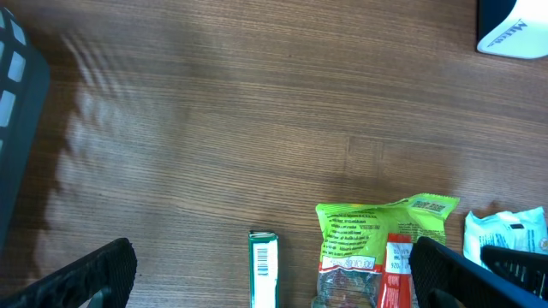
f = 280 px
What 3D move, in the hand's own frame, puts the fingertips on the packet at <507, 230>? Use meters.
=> Right by 0.220 meters, then down by 0.106 meters, then forward by 0.132 meters
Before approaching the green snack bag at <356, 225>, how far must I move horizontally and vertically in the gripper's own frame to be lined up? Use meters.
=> Right by 0.071 meters, then down by 0.088 meters
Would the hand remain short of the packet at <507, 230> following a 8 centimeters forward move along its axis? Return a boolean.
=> True
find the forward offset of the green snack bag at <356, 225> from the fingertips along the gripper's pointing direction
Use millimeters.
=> 118 millimeters
